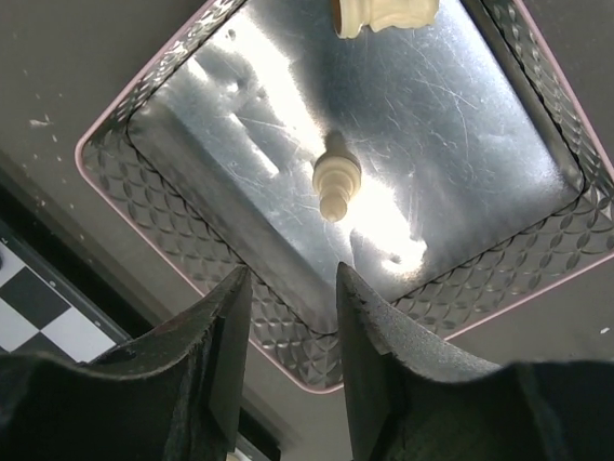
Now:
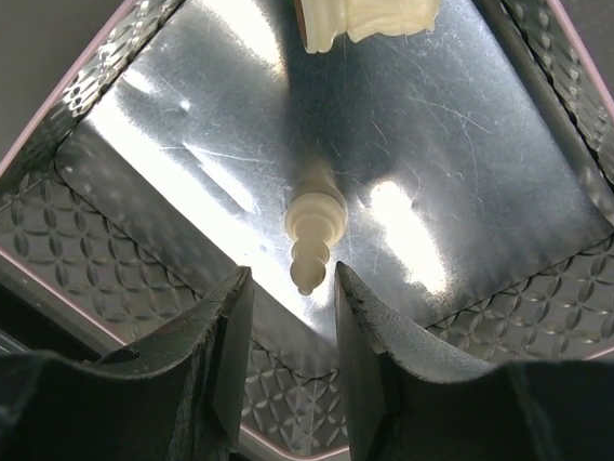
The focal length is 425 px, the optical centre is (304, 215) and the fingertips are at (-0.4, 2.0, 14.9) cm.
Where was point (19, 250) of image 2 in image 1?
[104, 186]
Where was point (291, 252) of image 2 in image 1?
[318, 198]
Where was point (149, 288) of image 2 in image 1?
[195, 236]
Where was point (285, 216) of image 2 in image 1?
[313, 175]
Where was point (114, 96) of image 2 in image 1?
[183, 73]
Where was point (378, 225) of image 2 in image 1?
[388, 186]
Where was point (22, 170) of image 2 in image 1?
[108, 126]
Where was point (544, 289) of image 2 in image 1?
[523, 243]
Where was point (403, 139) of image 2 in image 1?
[409, 112]
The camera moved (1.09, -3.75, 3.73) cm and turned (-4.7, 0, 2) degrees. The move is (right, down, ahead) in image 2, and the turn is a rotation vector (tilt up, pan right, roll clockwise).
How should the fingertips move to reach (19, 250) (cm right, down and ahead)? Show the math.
Match in image 1: (104, 186)
Lens distortion: small
Without the rotation = (104, 186) rotated by (4.7, 0, -2) degrees = (101, 158)
Parallax in y = 158 − 250 = -92 px
Pixels from centre = 158 − 215 = -57 px
Depth = (focal length × move down − pixels from centre × move ahead) ÷ parallax = (425 × (-3.75) − (-57) × 3.73) ÷ (-92) = (-1593.75 − (-212.61)) ÷ (-92) = -1381.14 ÷ (-92) = 15.0 cm
Right of the camera = (x − centre x) × depth ÷ focal length = (19 − 304) × 15.0 ÷ 425 = -10.1 cm
Down from the camera = (y − centre y) × depth ÷ focal length = (250 − 215) × 15.0 ÷ 425 = 1.2 cm
Offset = (right, down, depth) − fingertips = (-10.1, 1.2, 15.0) − (-0.4, 2.0, 14.9) = (-9.7, -0.8, 0.1) cm
Would closing now pinch that exact spot? no
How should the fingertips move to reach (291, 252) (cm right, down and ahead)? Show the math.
Match in image 1: (318, 198)
Lens distortion: small
Without the rotation = (318, 198) rotated by (4.7, 0, -2) degrees = (317, 162)
Parallax in y = 162 − 252 = -90 px
Pixels from centre = 162 − 215 = -53 px
Depth = (focal length × move down − pixels from centre × move ahead) ÷ parallax = (425 × (-3.75) − (-53) × 3.73) ÷ (-90) = (-1593.75 − (-197.69)) ÷ (-90) = -1396.06 ÷ (-90) = 15.5 cm
Right of the camera = (x − centre x) × depth ÷ focal length = (291 − 304) × 15.5 ÷ 425 = -0.5 cm
Down from the camera = (y − centre y) × depth ÷ focal length = (252 − 215) × 15.5 ÷ 425 = 1.3 cm
Offset = (right, down, depth) − fingertips = (-0.5, 1.3, 15.5) − (-0.4, 2.0, 14.9) = (-0.1, -0.7, 0.6) cm
Would closing now pinch that exact spot? maybe
